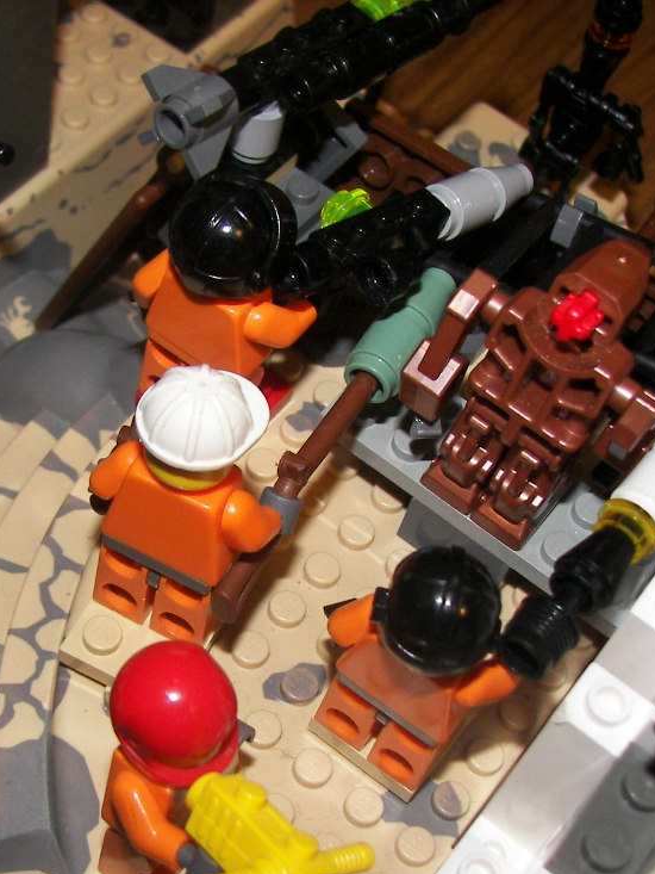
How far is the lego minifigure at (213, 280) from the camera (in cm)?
20.3
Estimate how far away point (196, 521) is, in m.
0.18
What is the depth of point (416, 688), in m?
0.17
